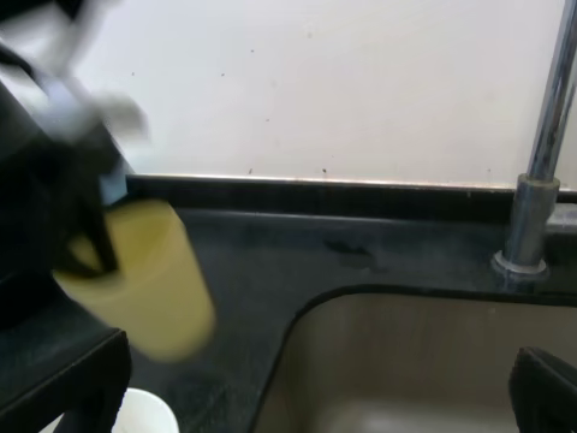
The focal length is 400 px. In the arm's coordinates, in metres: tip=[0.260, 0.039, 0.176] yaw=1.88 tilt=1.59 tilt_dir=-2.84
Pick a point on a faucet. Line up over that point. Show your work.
Faucet: at (542, 217)
Going straight down, the gripper lands: below the picture
Offset right in the picture ≈ 0.197 m
Offset up in the picture ≈ 0.256 m
Picture right, in the arm's axes = (cos(yaw), sin(yaw)) = (cos(1.88), sin(1.88)) = (-0.304, 0.953)
Picture up, in the arm's axes = (-sin(yaw), cos(yaw)) = (-0.953, -0.304)
Move = offset right × picture right + offset up × picture up = 0.197 × (-0.304, 0.953) + 0.256 × (-0.953, -0.304) = (-0.304, 0.110) m
New position = tip + move = (0.260, 0.039) + (-0.304, 0.110) = (-0.044, 0.149) m
Length of the move = √((-0.304)² + 0.110²) = 0.323 m
Lined up already (within 0.02 m)? 0.323 ≥ 0.02, so no
